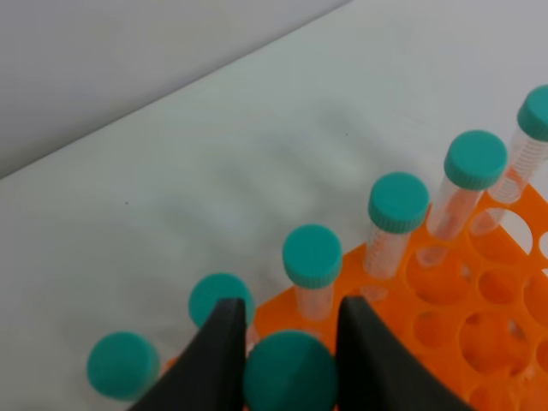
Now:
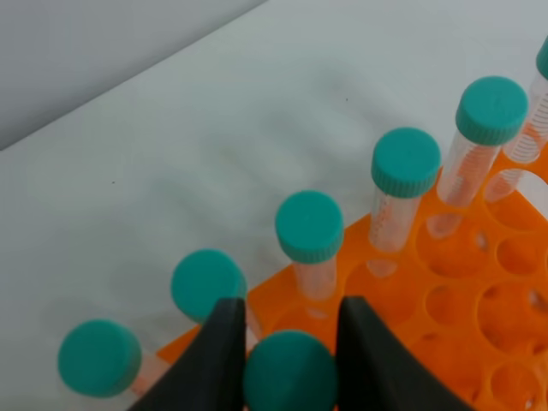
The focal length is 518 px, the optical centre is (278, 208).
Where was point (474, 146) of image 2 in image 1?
[460, 190]
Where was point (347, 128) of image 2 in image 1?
[346, 162]
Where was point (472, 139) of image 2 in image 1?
[458, 183]
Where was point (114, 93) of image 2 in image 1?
[129, 120]
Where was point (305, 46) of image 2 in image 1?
[309, 84]
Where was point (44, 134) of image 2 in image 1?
[61, 155]
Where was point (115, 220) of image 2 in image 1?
[125, 240]
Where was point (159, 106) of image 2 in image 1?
[171, 134]
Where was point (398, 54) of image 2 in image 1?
[395, 95]
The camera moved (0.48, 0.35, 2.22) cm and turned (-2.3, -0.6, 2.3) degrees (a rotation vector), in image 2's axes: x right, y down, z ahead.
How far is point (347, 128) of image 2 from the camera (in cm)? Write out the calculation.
Same point in image 1: (346, 162)
Lens distortion: small
With the camera's turn undone = (346, 162) rotated by (2.3, 0.6, -2.3) degrees = (350, 138)
Parallax in y = 138 - 128 = 10 px
Pixels from centre = 138 - 208 = -70 px
Depth = (focal length * move down - pixels from centre * move ahead) / parallax = (518 * 0.35 - (-70) * 2.22) / 10 = (181.3 - (-155.4)) / 10 = 336.7 / 10 = 33.7 cm
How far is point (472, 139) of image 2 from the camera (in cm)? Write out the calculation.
Same point in image 1: (458, 183)
Lens distortion: small
With the camera's turn undone = (458, 183) rotated by (2.3, 0.6, -2.3) degrees = (463, 155)
Parallax in y = 155 - 139 = 16 px
Pixels from centre = 155 - 208 = -53 px
Depth = (focal length * move down - pixels from centre * move ahead) / parallax = (518 * 0.35 - (-53) * 2.22) / 16 = (181.3 - (-117.66)) / 16 = 298.96 / 16 = 18.7 cm
